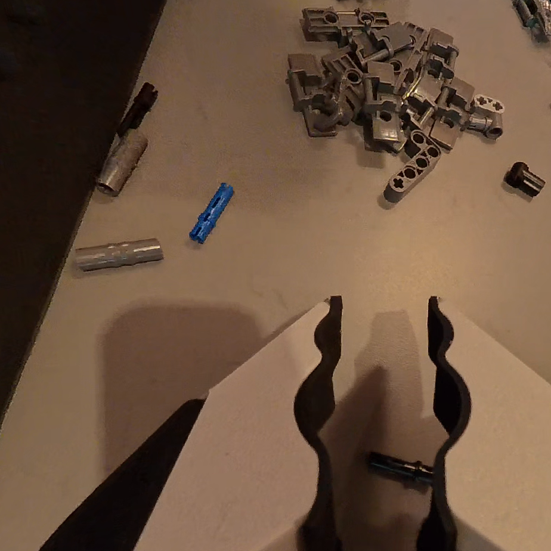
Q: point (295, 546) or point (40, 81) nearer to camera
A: point (295, 546)
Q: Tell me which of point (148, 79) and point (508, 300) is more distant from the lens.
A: point (148, 79)
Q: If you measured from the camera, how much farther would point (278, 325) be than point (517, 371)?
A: 8.0 centimeters
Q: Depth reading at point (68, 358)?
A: 16.1 centimeters
